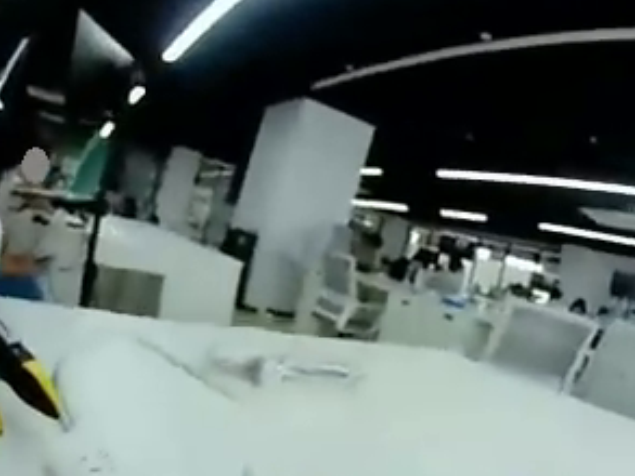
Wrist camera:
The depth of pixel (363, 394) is 587 mm.
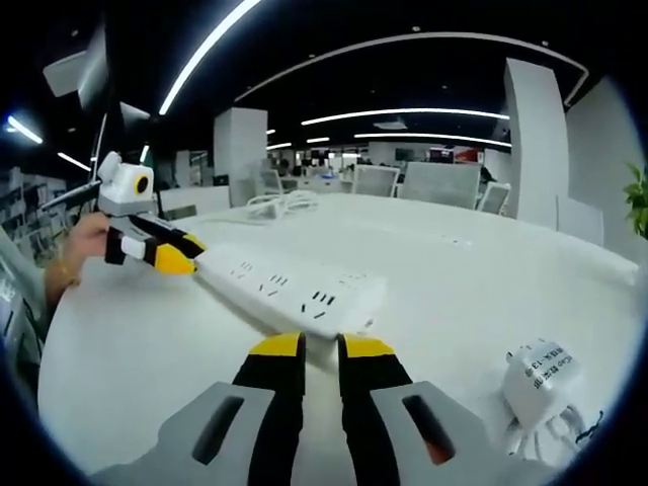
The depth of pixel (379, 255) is 292 mm.
